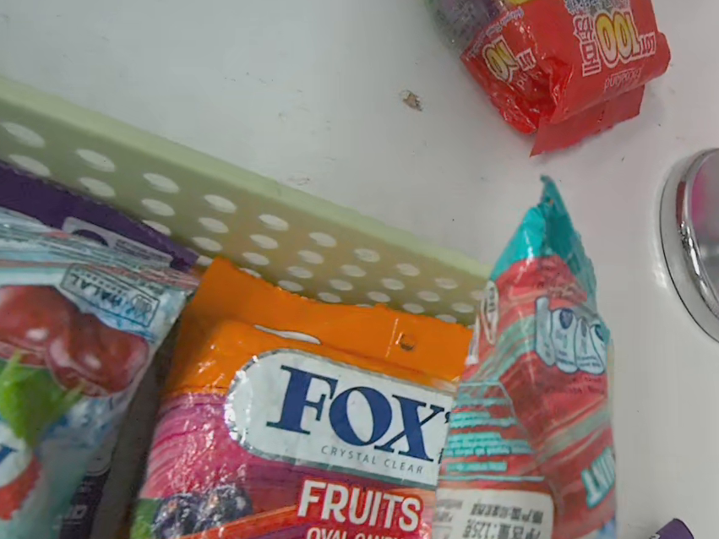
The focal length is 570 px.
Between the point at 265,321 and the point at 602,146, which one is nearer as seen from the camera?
the point at 265,321

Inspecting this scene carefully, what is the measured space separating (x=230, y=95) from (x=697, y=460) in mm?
356

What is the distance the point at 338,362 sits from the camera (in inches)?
8.54

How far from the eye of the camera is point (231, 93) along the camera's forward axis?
0.306 meters

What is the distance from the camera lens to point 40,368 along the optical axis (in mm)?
176

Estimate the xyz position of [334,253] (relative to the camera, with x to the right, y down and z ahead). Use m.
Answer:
(-0.006, -0.005, 0.222)

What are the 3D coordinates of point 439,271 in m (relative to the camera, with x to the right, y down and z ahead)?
(0.032, 0.001, 0.219)

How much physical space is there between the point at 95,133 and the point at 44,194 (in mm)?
34

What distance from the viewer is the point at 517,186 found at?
0.350 metres

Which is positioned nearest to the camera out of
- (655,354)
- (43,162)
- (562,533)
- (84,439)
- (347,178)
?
(562,533)

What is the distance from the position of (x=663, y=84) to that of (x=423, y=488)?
1.274ft

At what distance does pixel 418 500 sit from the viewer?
205 mm

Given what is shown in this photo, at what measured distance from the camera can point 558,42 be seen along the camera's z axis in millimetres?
297

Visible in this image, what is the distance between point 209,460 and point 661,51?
1.157 ft

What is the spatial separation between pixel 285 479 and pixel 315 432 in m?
0.016

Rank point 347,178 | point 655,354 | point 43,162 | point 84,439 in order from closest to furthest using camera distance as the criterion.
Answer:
1. point 84,439
2. point 43,162
3. point 347,178
4. point 655,354

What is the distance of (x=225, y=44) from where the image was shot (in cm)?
31.1

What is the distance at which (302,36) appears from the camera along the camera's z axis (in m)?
0.328

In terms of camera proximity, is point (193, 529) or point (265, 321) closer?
point (193, 529)

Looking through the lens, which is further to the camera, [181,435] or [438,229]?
[438,229]

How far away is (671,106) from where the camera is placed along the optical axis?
1.409 ft

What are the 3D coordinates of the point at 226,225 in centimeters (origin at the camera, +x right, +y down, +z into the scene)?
(-4.0, -1.3, 21.8)

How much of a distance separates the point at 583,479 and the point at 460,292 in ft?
0.469
